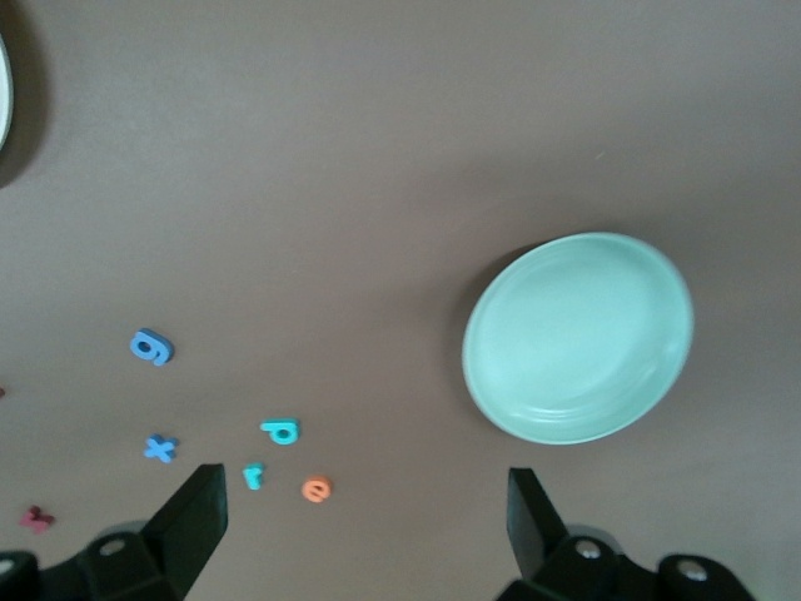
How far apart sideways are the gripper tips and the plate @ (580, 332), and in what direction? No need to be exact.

right 17 centimeters

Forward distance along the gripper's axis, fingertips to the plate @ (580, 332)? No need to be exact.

27 centimeters

